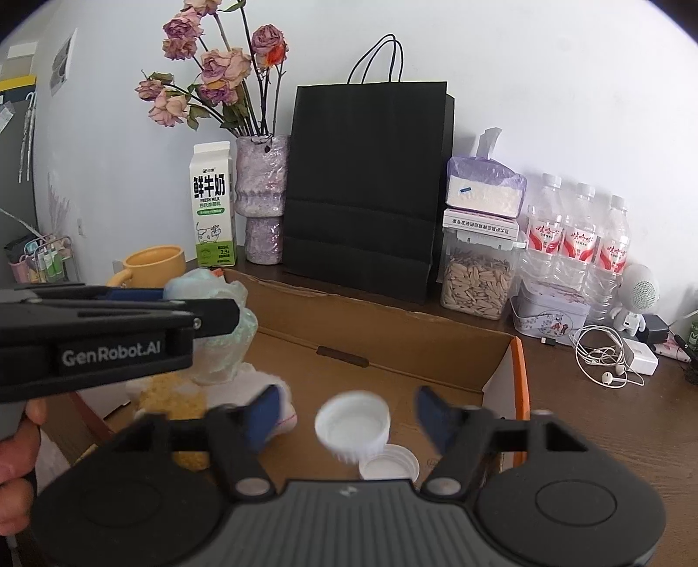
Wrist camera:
In this image, the depth of pixel [476, 479] is roughly 2.3 inches.
Pixel [603, 156] lies at roughly 14.1 inches from the camera.
When pixel [545, 403] and pixel [508, 505] are compared by distance to the camera, the closer is pixel [508, 505].
